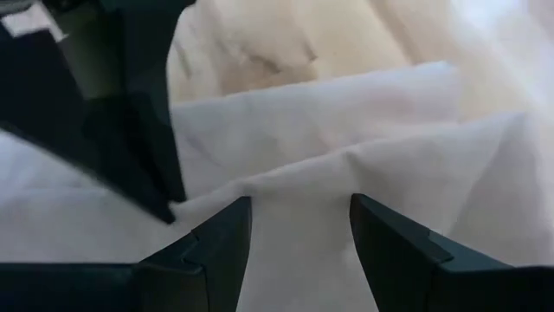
Sideways, where's the towel at (x=346, y=130) compared to the fingertips?
(a) right: 22 mm
(b) left: 22 mm
Answer: (a)
How far in front of the end effector tip, along its axis, is the towel at (x=346, y=130)?
(a) 33 mm
(b) 10 mm
(c) 18 mm
Answer: (a)
